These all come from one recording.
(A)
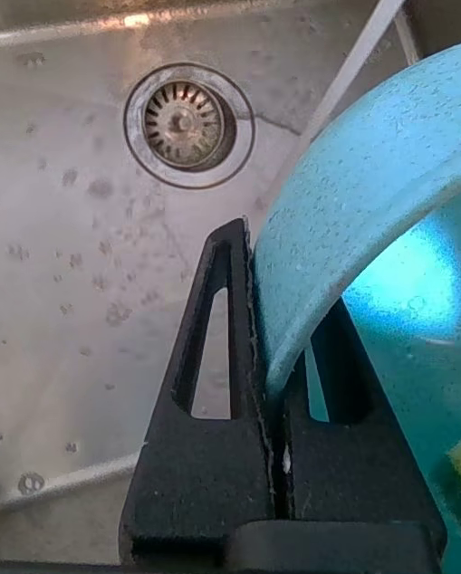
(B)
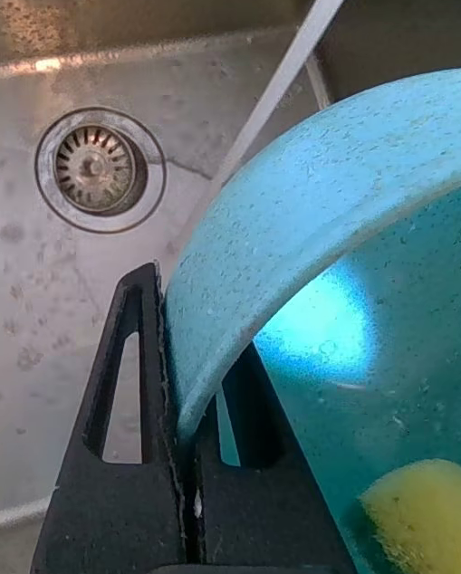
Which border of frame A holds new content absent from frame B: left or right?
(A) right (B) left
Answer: B
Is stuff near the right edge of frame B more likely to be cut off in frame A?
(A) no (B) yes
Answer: B
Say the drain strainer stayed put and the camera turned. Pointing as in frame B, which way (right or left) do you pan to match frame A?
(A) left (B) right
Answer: A
